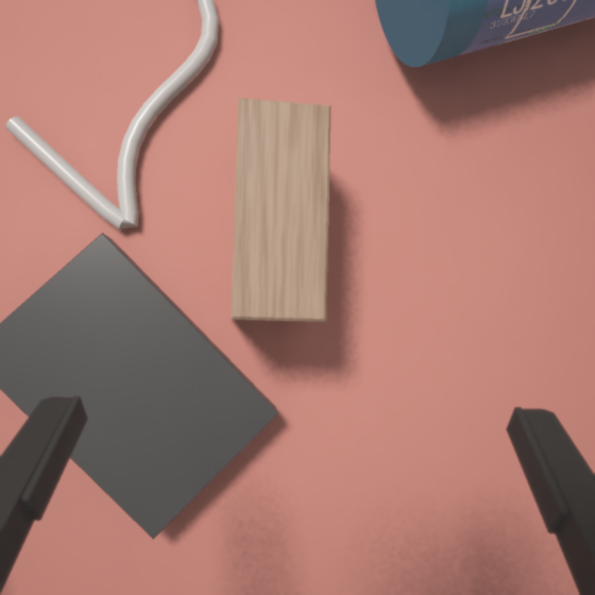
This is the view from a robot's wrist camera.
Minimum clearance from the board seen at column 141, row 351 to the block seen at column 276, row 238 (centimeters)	1.1
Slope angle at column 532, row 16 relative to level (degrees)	75
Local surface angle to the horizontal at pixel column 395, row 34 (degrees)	90
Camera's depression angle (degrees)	82
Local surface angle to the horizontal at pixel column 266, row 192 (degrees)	0
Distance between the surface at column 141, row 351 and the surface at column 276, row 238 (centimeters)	6.7
